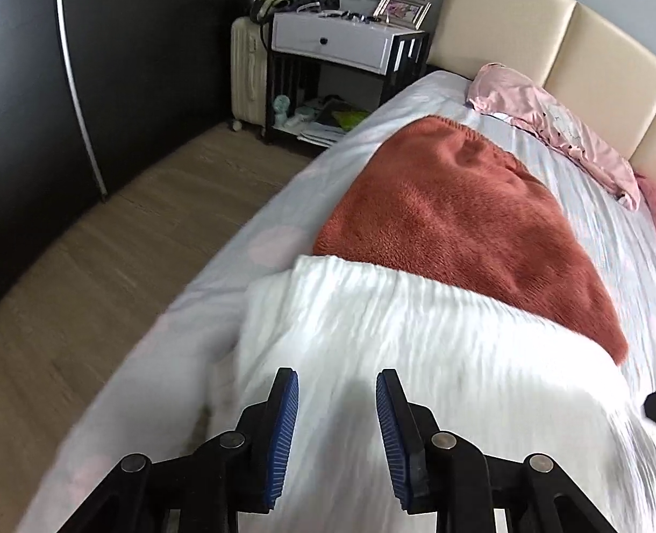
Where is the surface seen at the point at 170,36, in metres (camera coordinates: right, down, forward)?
(-0.582, -0.864, 0.901)

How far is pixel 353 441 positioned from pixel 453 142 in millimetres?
306

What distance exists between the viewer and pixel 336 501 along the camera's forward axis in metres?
0.096

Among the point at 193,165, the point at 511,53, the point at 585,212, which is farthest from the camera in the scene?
the point at 193,165

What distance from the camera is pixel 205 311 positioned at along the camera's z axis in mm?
318

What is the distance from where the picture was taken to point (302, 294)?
15.2 centimetres

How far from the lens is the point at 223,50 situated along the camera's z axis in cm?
117.7

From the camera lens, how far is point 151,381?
10.31 inches

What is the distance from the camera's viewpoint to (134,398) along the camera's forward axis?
0.814ft

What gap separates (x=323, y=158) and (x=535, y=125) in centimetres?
72.2

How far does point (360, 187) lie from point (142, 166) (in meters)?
1.216

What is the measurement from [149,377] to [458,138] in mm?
401

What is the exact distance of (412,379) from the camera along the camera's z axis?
13.3 cm

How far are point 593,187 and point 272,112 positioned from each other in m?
1.212

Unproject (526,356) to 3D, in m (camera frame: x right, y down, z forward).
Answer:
(0.103, 0.045, 0.144)

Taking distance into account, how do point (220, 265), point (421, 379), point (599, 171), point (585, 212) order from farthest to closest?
point (599, 171), point (585, 212), point (220, 265), point (421, 379)

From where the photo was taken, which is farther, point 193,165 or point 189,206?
point 193,165

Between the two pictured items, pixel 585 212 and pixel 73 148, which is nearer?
pixel 585 212

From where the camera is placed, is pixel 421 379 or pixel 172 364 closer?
pixel 421 379

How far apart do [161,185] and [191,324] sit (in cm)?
104.0

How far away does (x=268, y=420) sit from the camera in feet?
0.273

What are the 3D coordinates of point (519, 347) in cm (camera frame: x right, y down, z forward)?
(9.9, 4.0, 14.6)

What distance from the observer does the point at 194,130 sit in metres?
1.308
